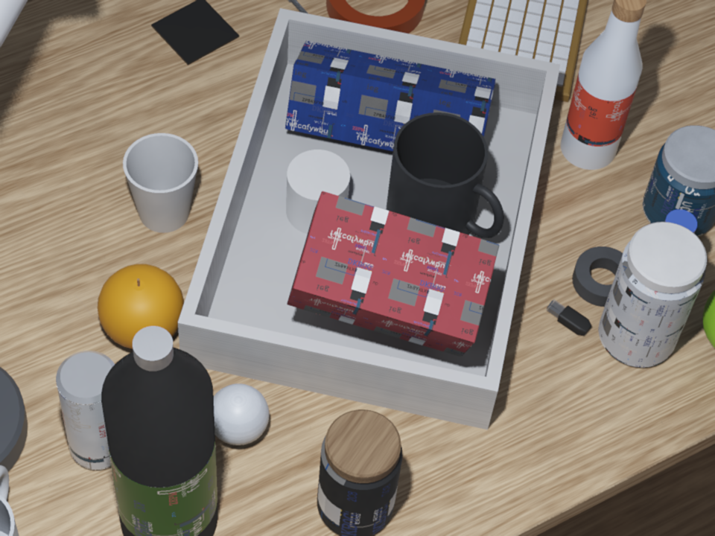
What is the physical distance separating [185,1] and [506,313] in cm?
55.7

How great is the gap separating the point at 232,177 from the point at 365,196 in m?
0.156

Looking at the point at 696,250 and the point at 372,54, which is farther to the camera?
the point at 372,54

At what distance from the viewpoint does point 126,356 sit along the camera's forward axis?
4.191ft

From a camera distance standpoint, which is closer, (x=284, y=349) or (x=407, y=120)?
(x=284, y=349)

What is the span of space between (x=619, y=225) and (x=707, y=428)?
0.242 m

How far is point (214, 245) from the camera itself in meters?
1.560

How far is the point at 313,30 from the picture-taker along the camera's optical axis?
1.728 meters

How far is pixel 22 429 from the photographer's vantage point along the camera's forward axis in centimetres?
149.5

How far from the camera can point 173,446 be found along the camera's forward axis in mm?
1276

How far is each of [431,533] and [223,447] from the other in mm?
209

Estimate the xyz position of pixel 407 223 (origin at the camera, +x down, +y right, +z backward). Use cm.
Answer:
(-4.1, 4.5, -150.1)

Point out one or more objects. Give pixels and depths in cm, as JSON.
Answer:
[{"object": "ball", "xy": [240, 414], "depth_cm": 148.7}]

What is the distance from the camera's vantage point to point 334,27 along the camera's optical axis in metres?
1.718

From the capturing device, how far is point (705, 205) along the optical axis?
64.31 inches

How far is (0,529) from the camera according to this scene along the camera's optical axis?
4.794ft

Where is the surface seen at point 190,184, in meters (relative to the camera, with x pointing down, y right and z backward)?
(-0.082, -0.163, -1.597)

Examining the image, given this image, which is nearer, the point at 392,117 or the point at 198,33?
the point at 392,117
